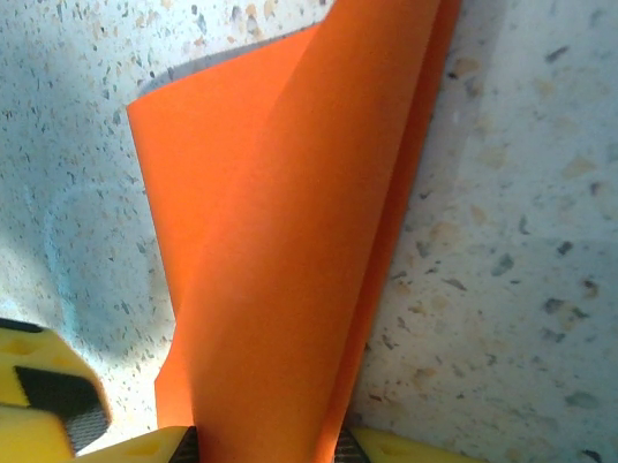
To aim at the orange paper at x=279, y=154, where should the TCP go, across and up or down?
I'd say 0.1 centimeters right and 5.9 centimeters up.

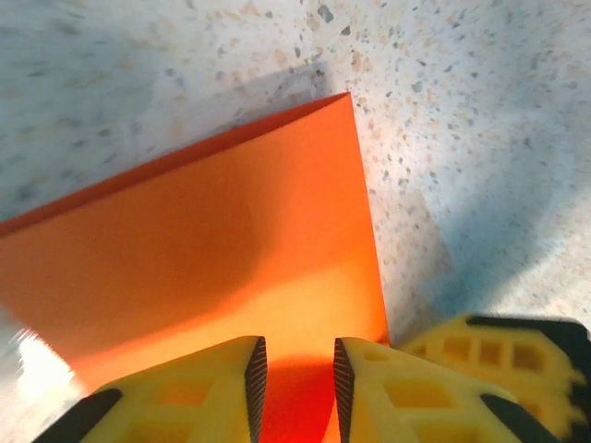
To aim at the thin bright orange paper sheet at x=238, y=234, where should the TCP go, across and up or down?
I'd say 1.7 centimeters left and 2.6 centimeters up.

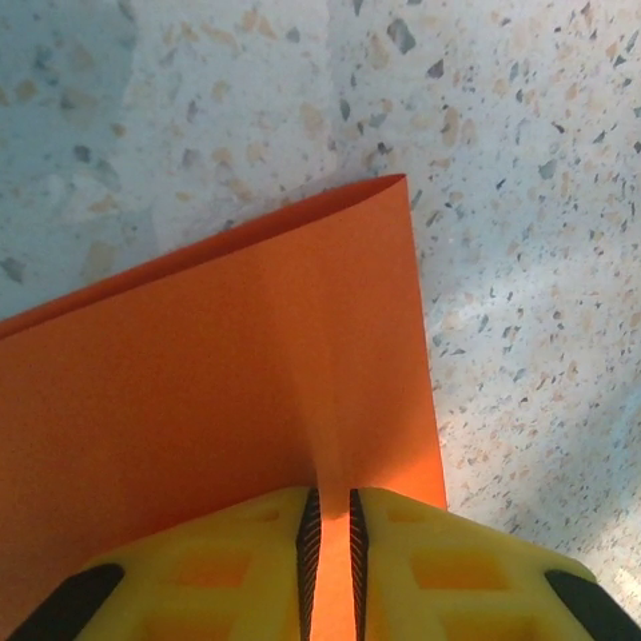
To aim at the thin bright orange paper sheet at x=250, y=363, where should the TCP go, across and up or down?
I'd say 1.2 centimeters left and 3.4 centimeters up.

